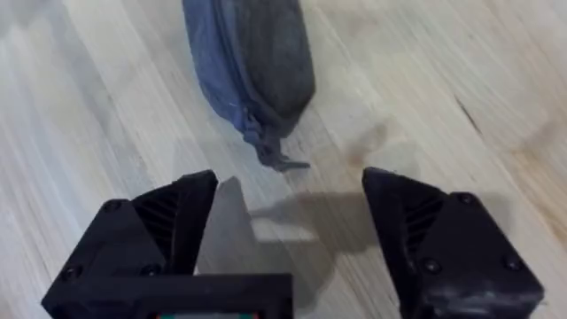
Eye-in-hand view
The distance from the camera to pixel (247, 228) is 242mm.
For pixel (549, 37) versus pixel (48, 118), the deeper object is pixel (48, 118).
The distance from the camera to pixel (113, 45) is 273mm.
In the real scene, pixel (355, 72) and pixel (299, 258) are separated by 144mm, point to point.
